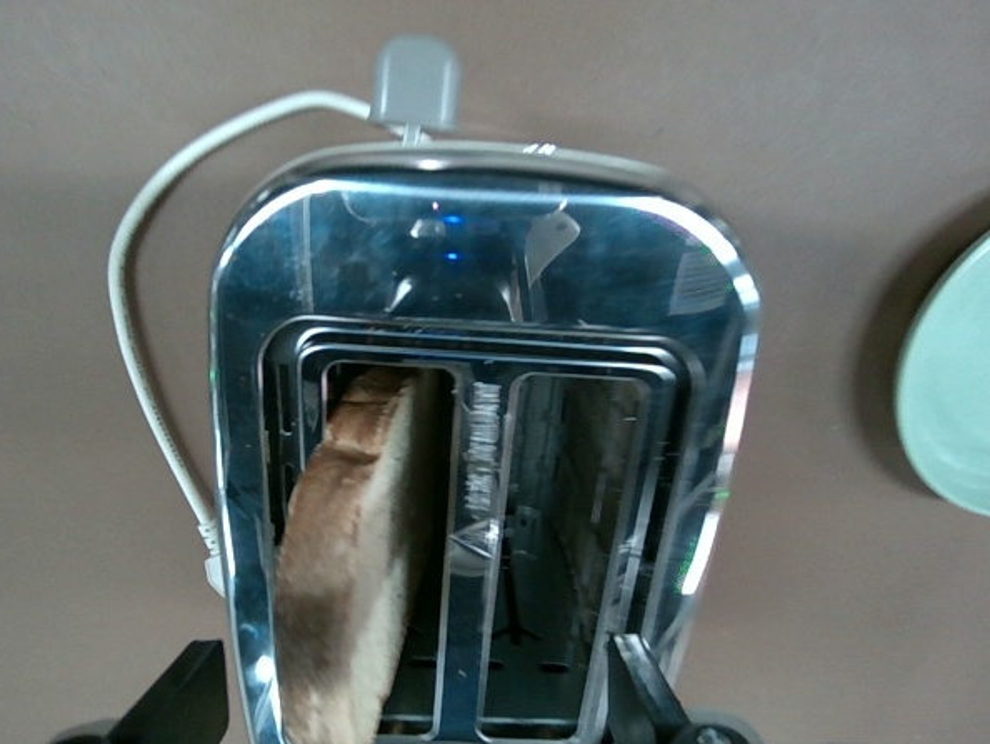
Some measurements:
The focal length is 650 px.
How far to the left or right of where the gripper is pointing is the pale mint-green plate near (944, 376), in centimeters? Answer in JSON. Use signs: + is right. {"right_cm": 28.2}
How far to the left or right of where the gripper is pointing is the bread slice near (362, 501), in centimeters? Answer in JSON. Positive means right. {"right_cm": -1.4}
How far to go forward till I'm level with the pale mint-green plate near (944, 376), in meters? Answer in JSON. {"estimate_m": 0.203}
